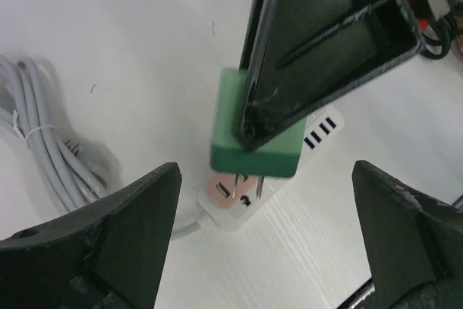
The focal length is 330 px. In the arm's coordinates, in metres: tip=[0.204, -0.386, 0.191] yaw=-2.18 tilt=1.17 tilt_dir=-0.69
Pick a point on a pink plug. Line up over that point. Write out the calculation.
Pink plug: at (230, 190)
Spot straight below the gripper: (265, 169)
Offset right in the image ≈ -0.009 m
Offset up in the image ≈ -0.001 m
Image right, in the arm's axes = (cos(yaw), sin(yaw)) = (cos(-2.18), sin(-2.18)) = (-0.572, -0.820)
Image up, in the arm's axes = (-sin(yaw), cos(yaw)) = (0.820, -0.572)
Move = offset right × image right + offset up × image up = -0.009 × (-0.572, -0.820) + (-0.001) × (0.820, -0.572) = (0.004, 0.008) m
Goal = tip + move = (0.204, -0.386) + (0.004, 0.008) = (0.208, -0.378) m
Length of the move = √(0.004² + 0.008²) = 0.009 m
Lined up already (within 0.02 m)? 0.009 < 0.02, so yes
